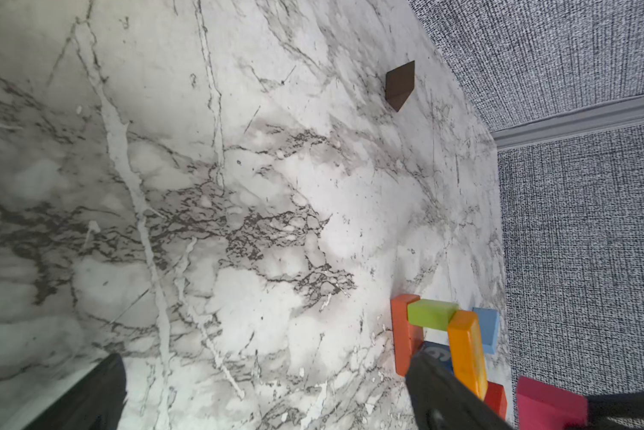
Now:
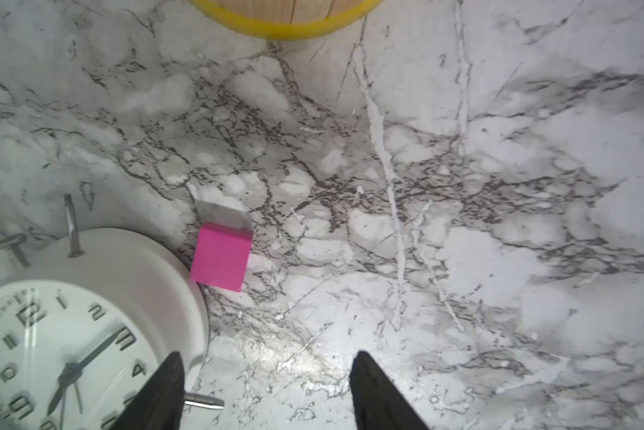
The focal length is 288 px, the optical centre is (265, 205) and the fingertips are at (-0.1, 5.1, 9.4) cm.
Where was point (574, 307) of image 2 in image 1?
[322, 331]
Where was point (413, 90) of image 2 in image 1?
[163, 103]
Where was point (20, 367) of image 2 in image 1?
out of view
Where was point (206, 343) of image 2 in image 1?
out of view
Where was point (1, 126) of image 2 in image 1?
out of view
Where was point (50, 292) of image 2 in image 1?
out of view
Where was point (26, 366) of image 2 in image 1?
out of view
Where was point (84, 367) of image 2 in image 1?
out of view
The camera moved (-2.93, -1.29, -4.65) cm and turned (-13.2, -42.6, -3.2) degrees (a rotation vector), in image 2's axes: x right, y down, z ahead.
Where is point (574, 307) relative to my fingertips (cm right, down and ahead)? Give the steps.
Match in image 1: (322, 331)
Lens distortion: small
With the camera's turn undone = (322, 331) rotated by (13.2, 42.6, 3.2) degrees = (619, 317)
Disparity in x = 619 - 574 = 45 px
Pixels from centre = 619 - 265 = 354 px
Depth = (focal length · move right - pixels from centre · move ahead) / disparity = (288 · (-2.93) - 354 · (-4.65)) / 45 = (-843.84 - (-1646.1)) / 45 = 802.26 / 45 = 17.8 cm
Right of the camera ≈ 19.2 cm
Down from the camera ≈ 5.9 cm
From the fingertips = (right, down, depth) - fingertips = (19.2, 5.9, 17.8) - (-0.1, 5.1, 9.4) = (19.3, 0.8, 8.4) cm
Would the fingertips close on that exact spot? no
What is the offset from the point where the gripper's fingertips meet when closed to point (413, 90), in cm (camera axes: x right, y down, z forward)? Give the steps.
Match in image 1: (163, 103)
Lens distortion: small
With the camera's turn undone = (163, 103) rotated by (13.2, 42.6, 3.2) degrees = (400, 13)
Disparity in y = 13 - 90 = -77 px
Pixels from centre = 13 - 205 = -192 px
Depth = (focal length · move down - pixels from centre · move ahead) / disparity = (288 · (-1.29) - (-192) · (-4.65)) / (-77) = (-371.52 - 892.8) / (-77) = -1264.32 / (-77) = 16.4 cm
Right of the camera ≈ 8.4 cm
Down from the camera ≈ -6.1 cm
From the fingertips = (right, down, depth) - fingertips = (8.4, -6.1, 16.4) - (-0.1, 5.1, 9.4) = (8.5, -11.2, 7.0) cm
Would the fingertips close on that exact spot? no
